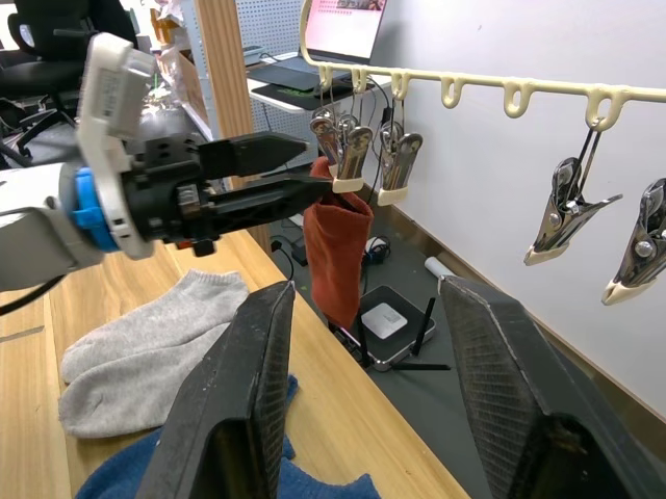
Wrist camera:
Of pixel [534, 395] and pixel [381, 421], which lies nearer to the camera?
pixel [534, 395]
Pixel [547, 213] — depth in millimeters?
174 millimeters
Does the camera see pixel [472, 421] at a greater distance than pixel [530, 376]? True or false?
true
